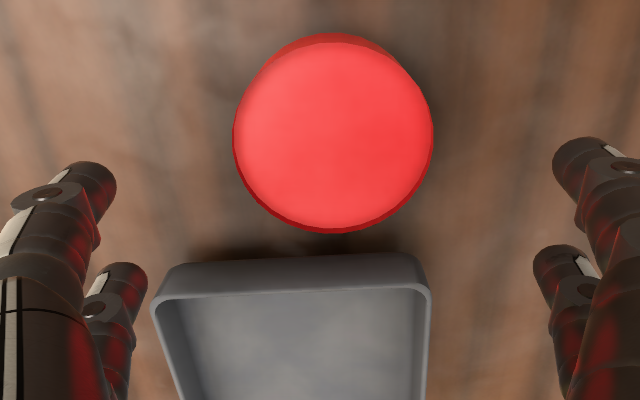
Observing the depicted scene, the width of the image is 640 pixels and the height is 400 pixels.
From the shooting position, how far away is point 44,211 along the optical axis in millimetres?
96

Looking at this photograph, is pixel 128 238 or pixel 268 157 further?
pixel 128 238

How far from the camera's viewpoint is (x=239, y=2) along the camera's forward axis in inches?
6.19

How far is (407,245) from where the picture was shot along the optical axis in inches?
8.18

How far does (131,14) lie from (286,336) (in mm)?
161

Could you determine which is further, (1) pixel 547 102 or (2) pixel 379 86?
(1) pixel 547 102

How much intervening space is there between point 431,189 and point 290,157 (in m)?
0.071

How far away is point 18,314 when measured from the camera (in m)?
0.062

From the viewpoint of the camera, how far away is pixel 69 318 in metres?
0.066

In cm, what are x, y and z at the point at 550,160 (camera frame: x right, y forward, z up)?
(10.2, 18.6, 1.7)

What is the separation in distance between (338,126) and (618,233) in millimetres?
98

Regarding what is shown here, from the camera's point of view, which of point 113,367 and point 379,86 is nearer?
point 113,367

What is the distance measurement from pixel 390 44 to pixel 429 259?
0.348 ft

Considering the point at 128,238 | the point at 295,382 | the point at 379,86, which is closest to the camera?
the point at 379,86

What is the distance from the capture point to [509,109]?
0.574 ft

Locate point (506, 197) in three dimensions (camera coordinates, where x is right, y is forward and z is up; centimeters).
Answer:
(8.6, 19.4, 0.1)

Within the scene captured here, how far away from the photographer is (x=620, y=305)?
0.197 feet

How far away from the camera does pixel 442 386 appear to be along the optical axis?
256 mm

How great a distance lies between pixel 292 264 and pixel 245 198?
0.038 meters

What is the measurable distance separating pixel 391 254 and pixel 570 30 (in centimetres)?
11.3

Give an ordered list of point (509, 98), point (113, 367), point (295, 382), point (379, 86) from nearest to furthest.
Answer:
1. point (113, 367)
2. point (379, 86)
3. point (509, 98)
4. point (295, 382)

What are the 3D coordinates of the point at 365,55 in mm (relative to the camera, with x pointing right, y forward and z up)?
(15, 143, 49)

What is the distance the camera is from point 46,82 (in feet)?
0.565
